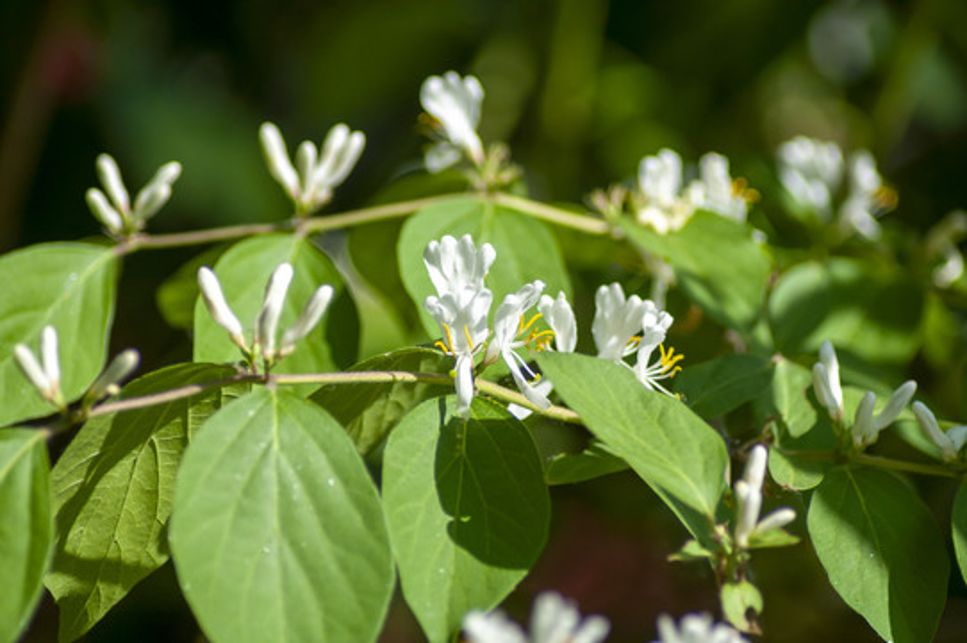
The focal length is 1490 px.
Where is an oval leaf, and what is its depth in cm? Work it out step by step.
Position in the image: (646, 434)
Edges: (546, 352), (718, 501)
Size in pixels = √((718 - 546)² + (501 - 352)²) = 228 px
Actual size ≈ 3.8 cm
Depth = focal length · actual size / size in pixels = 1490 · 3.8 / 228 = 24.8 cm
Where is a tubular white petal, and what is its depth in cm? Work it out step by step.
Position in the image: (272, 308)
Edges: (263, 354), (284, 263)
Size in pixels = √((284 - 263)² + (354 - 263)²) = 93 px
Actual size ≈ 1.6 cm
Depth = focal length · actual size / size in pixels = 1490 · 1.6 / 93 = 25.6 cm
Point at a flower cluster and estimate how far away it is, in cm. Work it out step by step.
Position in the image: (266, 315)
Edges: (207, 308), (318, 322)
Size in pixels = √((318 - 207)² + (322 - 308)²) = 112 px
Actual size ≈ 1.9 cm
Depth = focal length · actual size / size in pixels = 1490 · 1.9 / 112 = 25.3 cm
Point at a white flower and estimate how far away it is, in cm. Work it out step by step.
Position in the image: (511, 340)
Edges: (512, 293), (530, 402)
Size in pixels = √((530 - 512)² + (402 - 293)²) = 110 px
Actual size ≈ 1.9 cm
Depth = focal length · actual size / size in pixels = 1490 · 1.9 / 110 = 25.7 cm
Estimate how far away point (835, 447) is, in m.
0.280
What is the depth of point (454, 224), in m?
0.321
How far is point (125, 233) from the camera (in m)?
0.323
